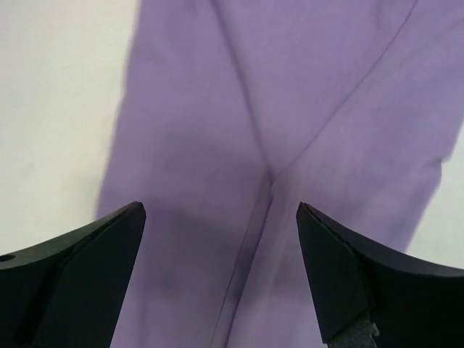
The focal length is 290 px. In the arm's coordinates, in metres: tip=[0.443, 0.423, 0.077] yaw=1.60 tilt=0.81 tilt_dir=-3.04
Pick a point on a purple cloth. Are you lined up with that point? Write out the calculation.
Purple cloth: at (263, 105)
Where the gripper would land if it went straight down: (229, 196)
Gap right in the image ≈ 0.023 m
Gap up in the image ≈ 0.062 m
Image right, in the arm's axes = (cos(yaw), sin(yaw)) = (cos(1.60), sin(1.60)) = (-0.029, 1.000)
Image up, in the arm's axes = (-sin(yaw), cos(yaw)) = (-1.000, -0.029)
Move = gap right × image right + gap up × image up = 0.023 × (-0.029, 1.000) + 0.062 × (-1.000, -0.029) = (-0.063, 0.021) m
New position = tip + move = (0.443, 0.423) + (-0.063, 0.021) = (0.380, 0.444) m
Distance to move = √((-0.063)² + 0.021²) = 0.066 m
Lined up (within 0.02 m)? 0.066 ≥ 0.02, so no
